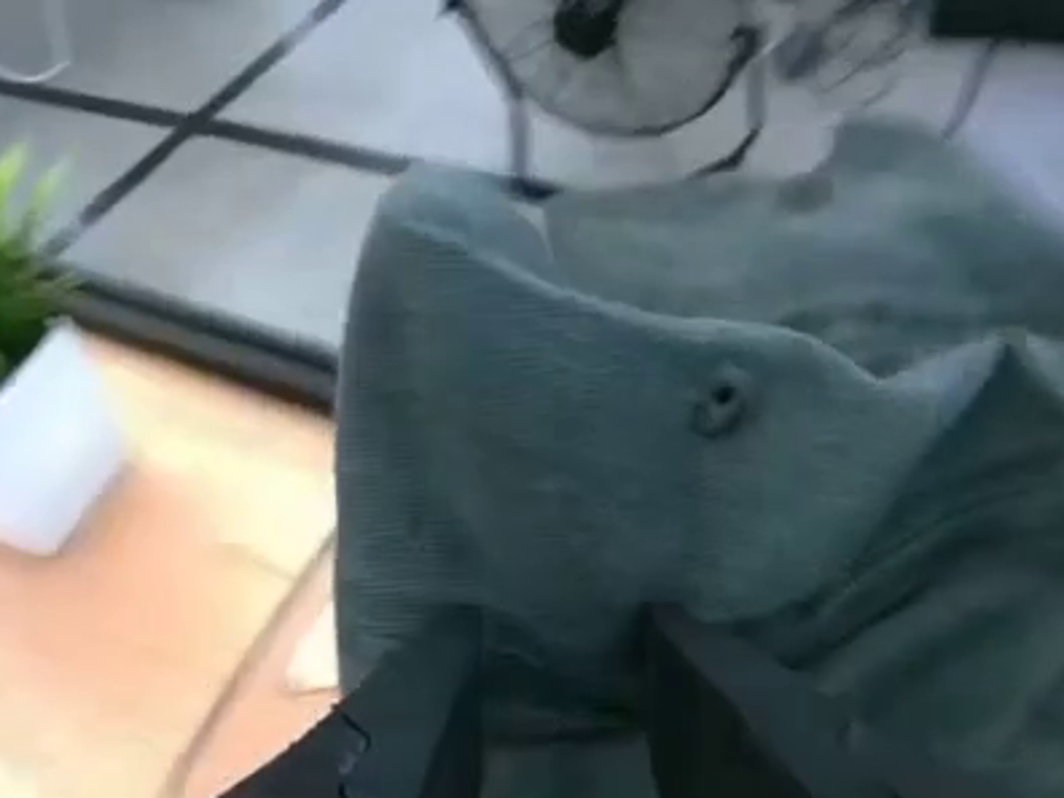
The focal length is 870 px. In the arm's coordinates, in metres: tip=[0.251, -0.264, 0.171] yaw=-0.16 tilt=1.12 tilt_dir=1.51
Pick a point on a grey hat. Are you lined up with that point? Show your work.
Grey hat: pixel (683, 460)
Spot straight below the gripper: (555, 638)
Error right in the picture ~ 0.019 m
Error up in the picture ~ 0.018 m
Picture right, in the arm's axes = (cos(yaw), sin(yaw)) = (cos(-0.16), sin(-0.16)) = (0.987, -0.159)
Picture up, in the arm's axes = (-sin(yaw), cos(yaw)) = (0.159, 0.987)
Move = error right * picture right + error up * picture up = 0.019 * (0.987, -0.159) + 0.018 * (0.159, 0.987) = (0.022, 0.015) m
Goal = tip + move = (0.251, -0.264) + (0.022, 0.015) = (0.273, -0.249) m
Distance to move = sqrt(0.022**2 + 0.015**2) = 0.027 m
Lined up (within 0.02 m)? 0.027 >= 0.02, so no
